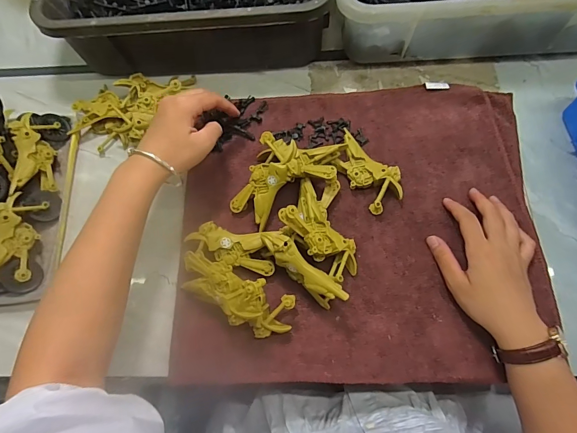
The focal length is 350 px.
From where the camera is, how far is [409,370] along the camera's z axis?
34.7 centimetres

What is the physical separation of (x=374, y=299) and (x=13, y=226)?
0.405 meters

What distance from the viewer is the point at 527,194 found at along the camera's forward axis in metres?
0.403

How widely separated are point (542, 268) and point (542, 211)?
0.223 feet

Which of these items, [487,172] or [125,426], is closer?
[125,426]

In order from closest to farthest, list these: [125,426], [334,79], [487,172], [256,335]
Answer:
[125,426], [256,335], [487,172], [334,79]

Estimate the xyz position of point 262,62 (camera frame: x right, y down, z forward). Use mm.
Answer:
(-35, -214, 484)

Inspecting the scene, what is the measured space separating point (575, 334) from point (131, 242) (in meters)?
0.447

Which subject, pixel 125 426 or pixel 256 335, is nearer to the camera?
pixel 125 426

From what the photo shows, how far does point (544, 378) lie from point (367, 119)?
1.049ft

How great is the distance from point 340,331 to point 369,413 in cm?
9.7

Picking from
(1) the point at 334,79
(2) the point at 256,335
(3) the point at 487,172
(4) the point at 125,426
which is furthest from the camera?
(1) the point at 334,79

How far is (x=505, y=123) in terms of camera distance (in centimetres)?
42.4

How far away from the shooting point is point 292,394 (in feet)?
1.426

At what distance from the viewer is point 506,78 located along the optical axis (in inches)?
17.84

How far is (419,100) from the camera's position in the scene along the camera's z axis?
0.442 meters

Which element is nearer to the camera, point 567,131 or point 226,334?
point 226,334

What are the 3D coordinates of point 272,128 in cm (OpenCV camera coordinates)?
(-2.1, -11.3, 44.7)

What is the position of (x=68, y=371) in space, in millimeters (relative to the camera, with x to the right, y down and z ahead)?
(-166, 117, 263)

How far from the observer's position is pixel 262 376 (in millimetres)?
355

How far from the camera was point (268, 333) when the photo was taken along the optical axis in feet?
1.162

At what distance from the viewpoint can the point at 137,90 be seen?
0.448 meters

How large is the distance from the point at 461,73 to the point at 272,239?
1.123 ft
